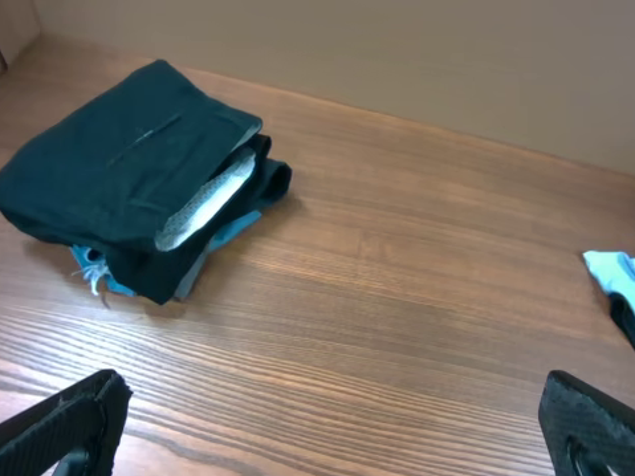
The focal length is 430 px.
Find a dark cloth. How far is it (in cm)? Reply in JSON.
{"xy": [89, 190], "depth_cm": 45.9}
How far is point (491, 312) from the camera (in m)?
0.616
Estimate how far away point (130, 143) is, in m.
0.506
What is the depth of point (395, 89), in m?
0.763
